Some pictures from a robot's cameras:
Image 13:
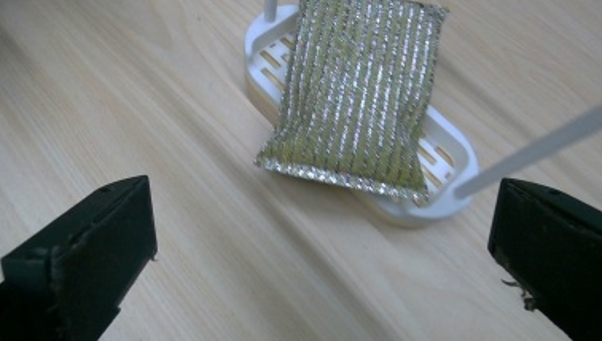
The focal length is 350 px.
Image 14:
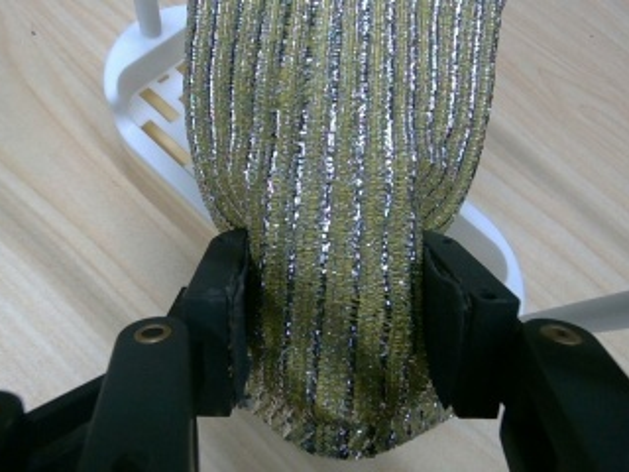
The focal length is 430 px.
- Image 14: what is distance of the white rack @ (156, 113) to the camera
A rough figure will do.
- 6 inches
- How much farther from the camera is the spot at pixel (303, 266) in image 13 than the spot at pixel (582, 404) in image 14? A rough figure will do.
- 6 inches
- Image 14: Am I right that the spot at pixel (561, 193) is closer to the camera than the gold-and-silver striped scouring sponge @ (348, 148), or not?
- no
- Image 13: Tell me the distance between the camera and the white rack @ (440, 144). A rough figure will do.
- 8 inches
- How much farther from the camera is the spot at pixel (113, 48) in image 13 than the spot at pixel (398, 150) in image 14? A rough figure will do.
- 6 inches
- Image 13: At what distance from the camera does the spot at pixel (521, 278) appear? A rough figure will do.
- 3 inches
